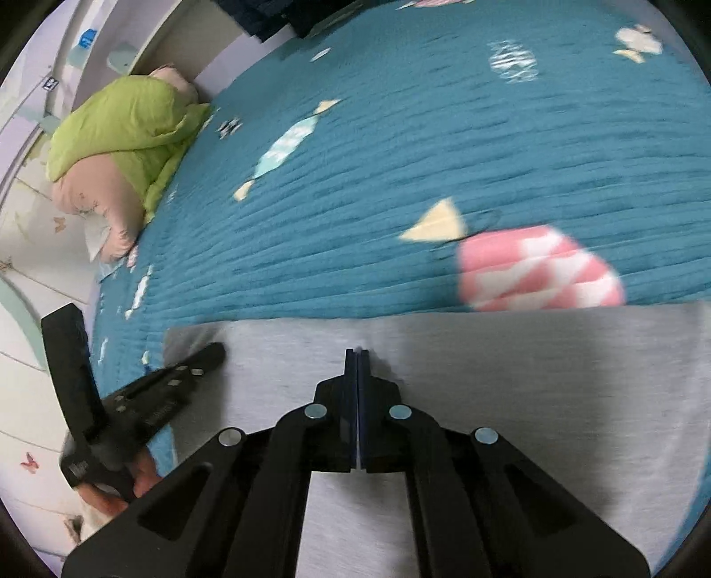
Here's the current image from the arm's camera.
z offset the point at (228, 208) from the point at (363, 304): 16.5 cm
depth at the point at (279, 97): 40.4 cm
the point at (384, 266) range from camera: 18.2 cm
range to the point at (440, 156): 18.3 cm
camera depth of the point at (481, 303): 13.9 cm
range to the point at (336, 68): 33.2 cm
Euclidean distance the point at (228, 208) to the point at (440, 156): 29.3 cm
